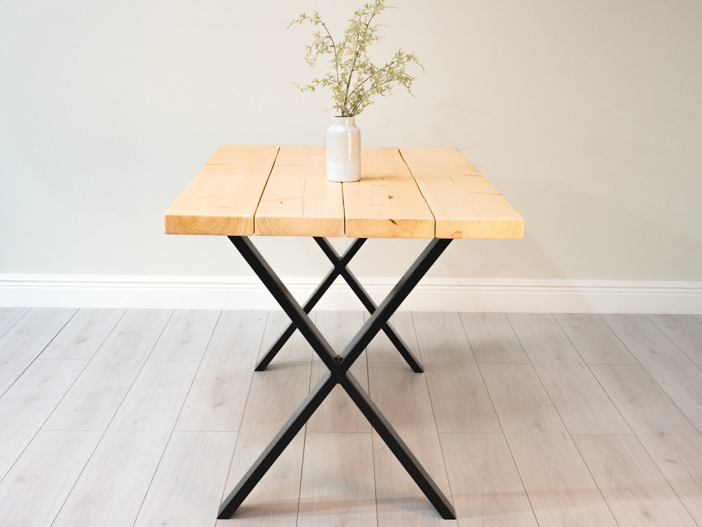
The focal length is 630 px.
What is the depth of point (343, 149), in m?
1.728
